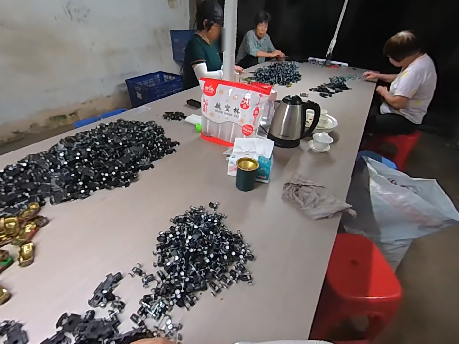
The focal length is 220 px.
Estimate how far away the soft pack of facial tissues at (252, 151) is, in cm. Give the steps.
Edges: (227, 160), (272, 160)
Physical size ≈ 17.1 cm
Size in the image = 272 − 227 = 45 px
Depth = focal length × physical size ÷ size in the image = 220 × 17.1 ÷ 45 = 83.6 cm
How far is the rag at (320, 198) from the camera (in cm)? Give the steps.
Edges: (294, 174), (354, 216)
Physical size ≈ 24.6 cm
Size in the image = √((354 − 294)² + (216 − 174)²) = 73 px
Depth = focal length × physical size ÷ size in the image = 220 × 24.6 ÷ 73 = 74.1 cm
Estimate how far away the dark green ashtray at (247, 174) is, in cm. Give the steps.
Edges: (246, 157), (246, 191)
Physical size ≈ 12.3 cm
Size in the image = 191 − 157 = 34 px
Depth = focal length × physical size ÷ size in the image = 220 × 12.3 ÷ 34 = 79.6 cm
